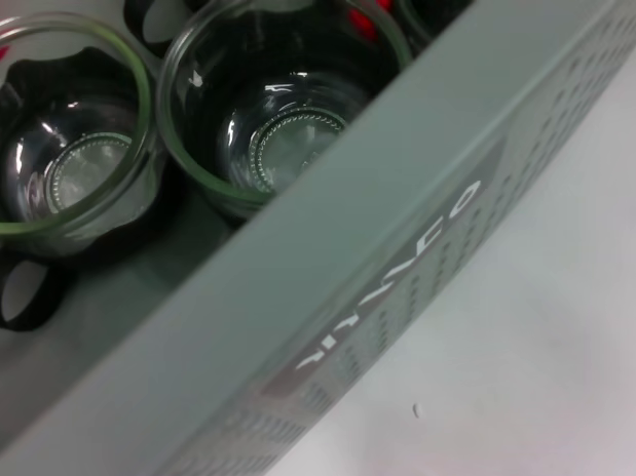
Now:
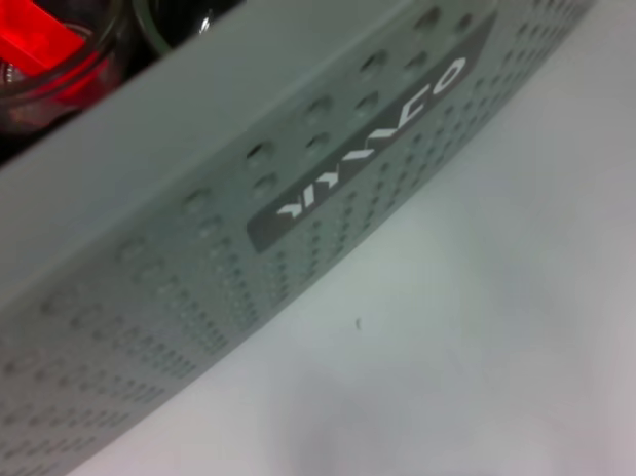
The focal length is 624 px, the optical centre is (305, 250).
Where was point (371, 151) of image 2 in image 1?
[391, 283]
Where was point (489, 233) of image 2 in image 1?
[547, 303]
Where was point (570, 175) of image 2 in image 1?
[630, 232]
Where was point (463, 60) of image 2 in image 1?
[478, 181]
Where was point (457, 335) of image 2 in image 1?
[523, 418]
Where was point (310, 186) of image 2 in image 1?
[328, 336]
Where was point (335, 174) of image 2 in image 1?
[354, 316]
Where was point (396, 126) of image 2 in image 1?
[414, 256]
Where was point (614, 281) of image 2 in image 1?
out of view
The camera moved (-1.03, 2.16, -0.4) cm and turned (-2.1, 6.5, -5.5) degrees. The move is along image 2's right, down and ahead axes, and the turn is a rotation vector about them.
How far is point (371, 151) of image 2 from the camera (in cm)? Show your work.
Same point in image 1: (391, 283)
Lens distortion: small
Corrected for the turn = (391, 283) rotated by (2.1, -6.5, 5.5) degrees = (317, 265)
Parallax in y = 265 − 151 = 114 px
Pixels from centre = 265 − 250 = 15 px
Depth = (focal length × move down − pixels from centre × move ahead) / parallax = (624 × 2.16 − 15 × (-0.4)) / 114 = (1347.84 − (-6)) / 114 = 1353.84 / 114 = 11.9 cm
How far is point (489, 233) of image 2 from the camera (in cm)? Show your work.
Same point in image 1: (547, 303)
Lens distortion: small
Corrected for the turn = (547, 303) rotated by (2.1, -6.5, 5.5) degrees = (463, 297)
Parallax in y = 297 − 233 = 64 px
Pixels from centre = 297 − 250 = 47 px
Depth = (focal length × move down − pixels from centre × move ahead) / parallax = (624 × 2.16 − 47 × (-0.4)) / 64 = (1347.84 − (-18.8)) / 64 = 1366.64 / 64 = 21.4 cm
